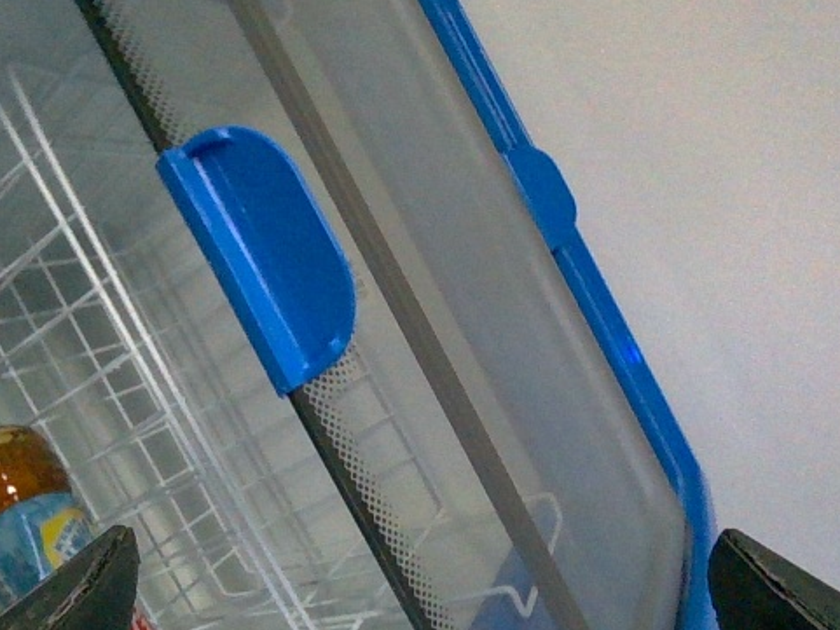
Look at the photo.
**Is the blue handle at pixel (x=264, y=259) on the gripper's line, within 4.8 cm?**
yes

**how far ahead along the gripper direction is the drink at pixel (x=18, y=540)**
about 20.2 cm

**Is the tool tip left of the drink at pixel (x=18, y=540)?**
no

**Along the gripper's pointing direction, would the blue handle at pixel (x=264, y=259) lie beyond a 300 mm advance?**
no

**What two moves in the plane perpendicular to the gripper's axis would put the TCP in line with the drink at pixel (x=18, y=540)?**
left: 18.9 cm / down: 17.8 cm

